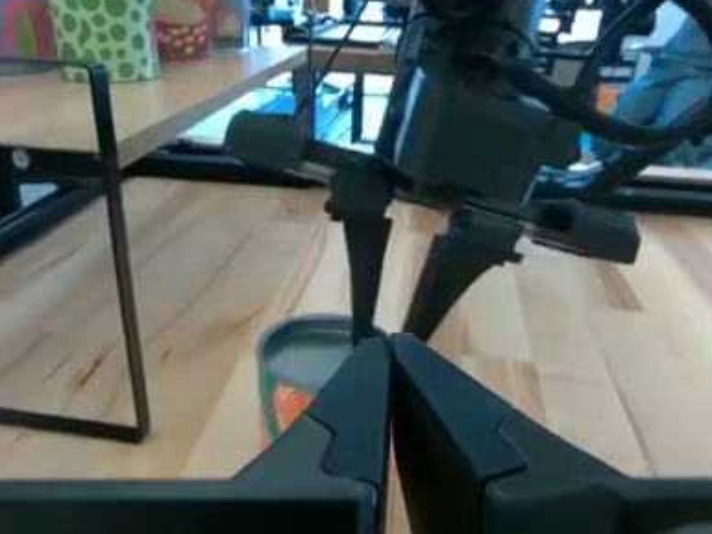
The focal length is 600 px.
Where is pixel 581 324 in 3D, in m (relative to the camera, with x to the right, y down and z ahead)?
(0.158, 0.040, 0.428)

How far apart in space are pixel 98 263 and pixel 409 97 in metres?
0.339

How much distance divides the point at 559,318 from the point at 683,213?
298 mm

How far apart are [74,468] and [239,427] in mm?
81

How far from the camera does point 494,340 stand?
40.1cm

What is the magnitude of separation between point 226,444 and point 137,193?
404 millimetres

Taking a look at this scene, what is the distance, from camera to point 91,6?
0.350 m

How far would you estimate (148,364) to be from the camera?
0.357 metres

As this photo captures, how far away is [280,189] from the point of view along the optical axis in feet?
2.139

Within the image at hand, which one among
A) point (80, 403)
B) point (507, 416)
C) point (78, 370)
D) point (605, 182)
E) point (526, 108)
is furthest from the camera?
point (605, 182)

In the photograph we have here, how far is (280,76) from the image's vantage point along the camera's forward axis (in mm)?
540

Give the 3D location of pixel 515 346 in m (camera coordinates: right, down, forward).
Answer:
(0.103, 0.052, 0.396)

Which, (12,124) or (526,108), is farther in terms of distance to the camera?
(12,124)

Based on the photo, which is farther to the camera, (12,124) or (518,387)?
(518,387)

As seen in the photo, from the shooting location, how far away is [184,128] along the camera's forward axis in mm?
316

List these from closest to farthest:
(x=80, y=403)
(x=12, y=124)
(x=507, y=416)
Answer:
(x=507, y=416) → (x=12, y=124) → (x=80, y=403)

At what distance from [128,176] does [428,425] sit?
0.663m

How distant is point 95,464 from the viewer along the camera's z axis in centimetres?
28.2

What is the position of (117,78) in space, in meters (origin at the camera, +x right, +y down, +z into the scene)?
(-0.151, -0.119, 0.369)

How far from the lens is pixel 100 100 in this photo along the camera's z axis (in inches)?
8.87

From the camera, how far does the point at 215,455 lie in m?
0.294

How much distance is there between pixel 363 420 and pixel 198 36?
0.441 m
